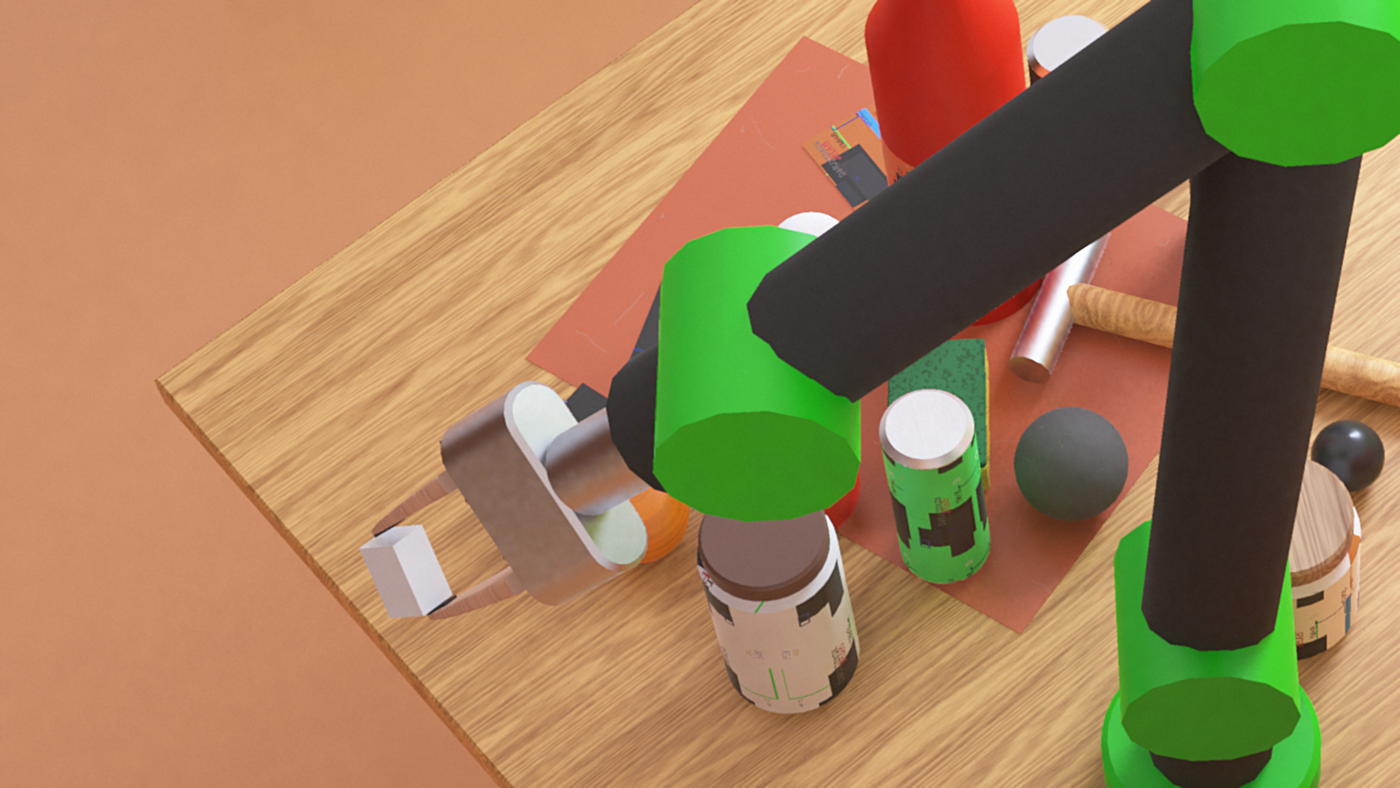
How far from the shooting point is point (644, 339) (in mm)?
2176

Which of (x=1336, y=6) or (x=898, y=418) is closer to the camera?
(x=1336, y=6)

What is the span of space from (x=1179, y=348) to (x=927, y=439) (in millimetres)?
359

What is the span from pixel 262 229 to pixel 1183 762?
5.274 feet

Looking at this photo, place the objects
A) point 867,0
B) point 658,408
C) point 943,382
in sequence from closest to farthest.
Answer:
point 658,408 < point 943,382 < point 867,0

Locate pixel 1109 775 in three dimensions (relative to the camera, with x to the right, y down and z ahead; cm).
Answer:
(22.6, 21.0, 193.0)

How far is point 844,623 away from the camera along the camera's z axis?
1.97 m

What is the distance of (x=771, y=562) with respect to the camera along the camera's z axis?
190.9 centimetres

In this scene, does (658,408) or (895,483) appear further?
(895,483)

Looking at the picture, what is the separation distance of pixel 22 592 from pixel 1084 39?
1379mm

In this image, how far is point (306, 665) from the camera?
3.03 meters

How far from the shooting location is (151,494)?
10.352 ft

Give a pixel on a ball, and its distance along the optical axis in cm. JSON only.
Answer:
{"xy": [1350, 453], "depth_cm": 201.3}

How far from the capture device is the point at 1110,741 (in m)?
1.94

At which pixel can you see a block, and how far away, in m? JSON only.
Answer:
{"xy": [406, 571], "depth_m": 1.787}

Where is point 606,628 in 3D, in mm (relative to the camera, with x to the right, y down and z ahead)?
(-55, 138, 2066)

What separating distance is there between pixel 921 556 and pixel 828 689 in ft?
0.31

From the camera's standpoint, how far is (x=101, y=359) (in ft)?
10.66

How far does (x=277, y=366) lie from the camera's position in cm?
220.7
